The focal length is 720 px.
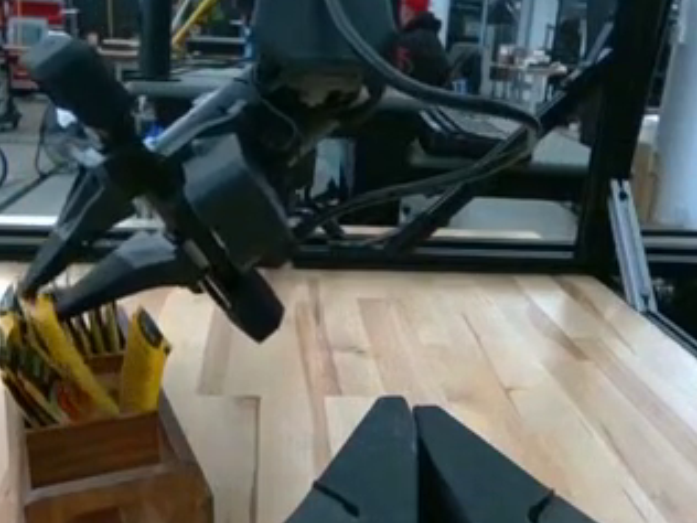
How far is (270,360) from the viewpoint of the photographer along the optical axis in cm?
62.2

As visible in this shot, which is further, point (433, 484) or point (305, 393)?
point (305, 393)

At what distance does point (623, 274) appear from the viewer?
3.035ft

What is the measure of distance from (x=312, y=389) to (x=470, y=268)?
0.409 meters

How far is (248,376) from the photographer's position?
592 millimetres

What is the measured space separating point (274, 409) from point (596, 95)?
2.253ft

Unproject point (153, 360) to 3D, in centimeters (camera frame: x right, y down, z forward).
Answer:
(-11.0, 5.6, 40.1)

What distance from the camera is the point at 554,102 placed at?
0.988 m

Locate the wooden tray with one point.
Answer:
(95, 484)

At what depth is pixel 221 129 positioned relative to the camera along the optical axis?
1.237 ft

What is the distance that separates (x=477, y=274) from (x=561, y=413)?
0.352 metres

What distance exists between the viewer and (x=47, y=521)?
0.298 m

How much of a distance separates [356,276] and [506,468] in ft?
2.529

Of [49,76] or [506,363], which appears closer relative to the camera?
[49,76]

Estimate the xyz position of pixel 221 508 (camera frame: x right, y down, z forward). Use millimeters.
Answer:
(-77, 150, 426)

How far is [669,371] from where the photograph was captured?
65.1 centimetres

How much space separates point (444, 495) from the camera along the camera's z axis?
0.078 metres
